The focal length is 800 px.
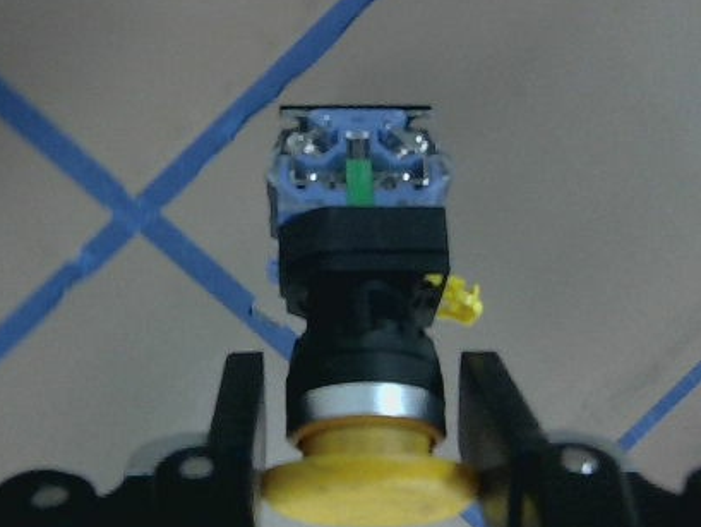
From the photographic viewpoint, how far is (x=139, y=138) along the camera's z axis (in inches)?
10.00

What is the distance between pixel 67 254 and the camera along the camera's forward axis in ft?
0.85

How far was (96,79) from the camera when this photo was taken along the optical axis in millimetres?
243

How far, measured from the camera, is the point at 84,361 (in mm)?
276

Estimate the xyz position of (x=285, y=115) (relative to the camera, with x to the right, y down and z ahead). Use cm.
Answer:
(-1.4, -3.2, 17.3)

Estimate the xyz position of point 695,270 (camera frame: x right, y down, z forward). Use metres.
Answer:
(0.149, 0.003, 0.358)

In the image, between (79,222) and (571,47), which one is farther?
(571,47)

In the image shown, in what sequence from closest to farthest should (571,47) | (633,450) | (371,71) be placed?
(371,71) → (571,47) → (633,450)

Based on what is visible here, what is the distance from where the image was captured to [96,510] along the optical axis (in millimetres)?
107

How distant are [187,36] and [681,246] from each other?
8.95 inches

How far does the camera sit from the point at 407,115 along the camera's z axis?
16.8 centimetres

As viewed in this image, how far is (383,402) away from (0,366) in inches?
6.90

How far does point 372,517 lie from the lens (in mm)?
155

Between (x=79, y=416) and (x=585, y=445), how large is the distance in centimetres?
21.3

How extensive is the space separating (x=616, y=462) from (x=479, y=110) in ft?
0.64

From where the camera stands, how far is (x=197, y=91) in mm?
255

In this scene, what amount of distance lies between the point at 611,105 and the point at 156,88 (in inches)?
6.84

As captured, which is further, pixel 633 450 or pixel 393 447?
pixel 633 450

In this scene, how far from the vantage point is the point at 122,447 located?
11.59 inches

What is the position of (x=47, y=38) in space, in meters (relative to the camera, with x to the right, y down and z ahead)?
(-0.092, -0.068, 0.233)

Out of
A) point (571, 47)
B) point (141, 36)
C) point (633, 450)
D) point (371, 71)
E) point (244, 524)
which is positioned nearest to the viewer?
point (244, 524)

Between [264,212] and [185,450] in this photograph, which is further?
[264,212]

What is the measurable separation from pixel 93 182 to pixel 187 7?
6.4 centimetres
